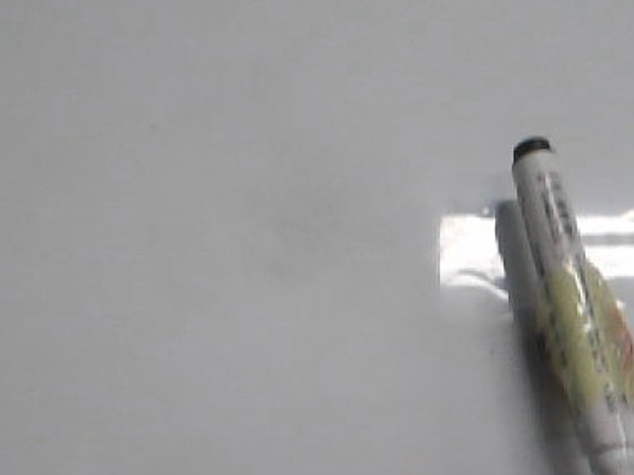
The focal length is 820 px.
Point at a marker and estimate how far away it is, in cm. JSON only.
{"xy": [582, 328], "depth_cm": 25.1}
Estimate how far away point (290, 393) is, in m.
0.268
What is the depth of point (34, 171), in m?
0.299
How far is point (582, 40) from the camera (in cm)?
32.3
